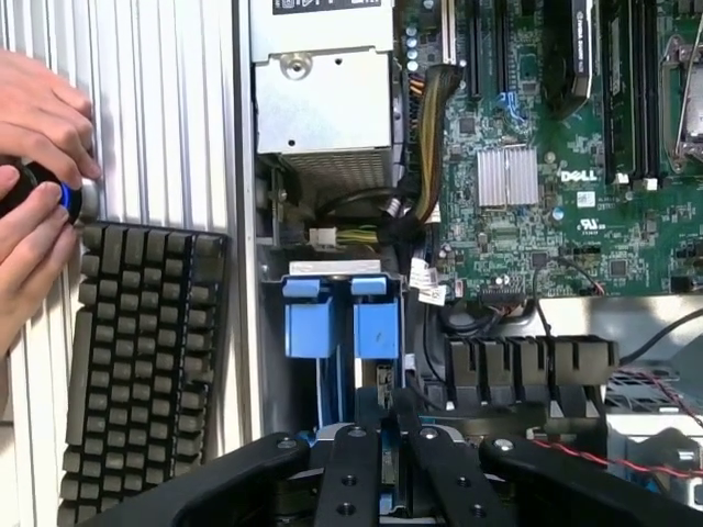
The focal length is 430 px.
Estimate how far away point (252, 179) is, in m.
0.201
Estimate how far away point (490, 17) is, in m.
0.333
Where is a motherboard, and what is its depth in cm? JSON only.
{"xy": [579, 167], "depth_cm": 33.0}
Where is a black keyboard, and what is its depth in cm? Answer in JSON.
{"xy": [152, 293], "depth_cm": 35.1}
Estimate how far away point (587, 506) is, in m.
0.081
